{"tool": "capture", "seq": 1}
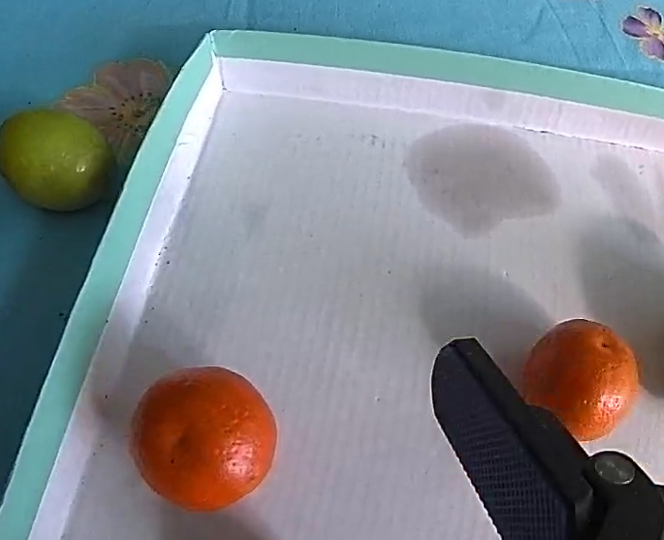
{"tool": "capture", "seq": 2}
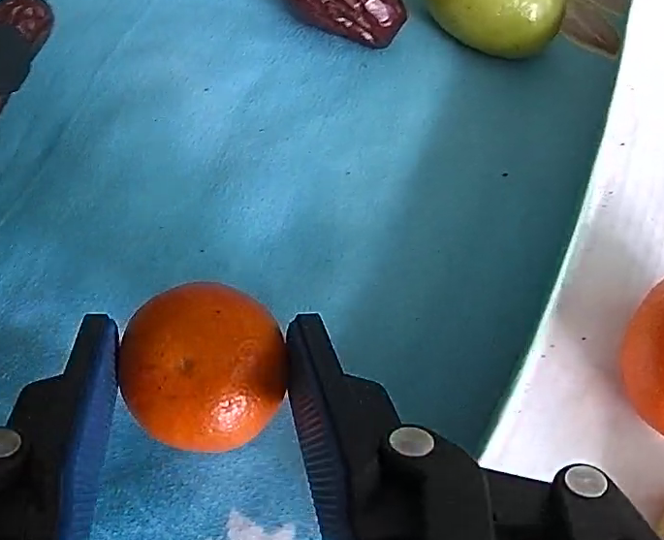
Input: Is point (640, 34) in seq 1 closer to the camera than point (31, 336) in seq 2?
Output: No.
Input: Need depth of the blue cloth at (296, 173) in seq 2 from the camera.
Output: 167 millimetres.
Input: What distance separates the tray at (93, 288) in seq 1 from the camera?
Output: 166 millimetres.
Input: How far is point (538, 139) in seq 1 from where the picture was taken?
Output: 230 millimetres.
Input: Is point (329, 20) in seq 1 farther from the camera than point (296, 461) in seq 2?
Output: Yes.
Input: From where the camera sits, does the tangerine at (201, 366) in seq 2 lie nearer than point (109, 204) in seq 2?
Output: Yes.
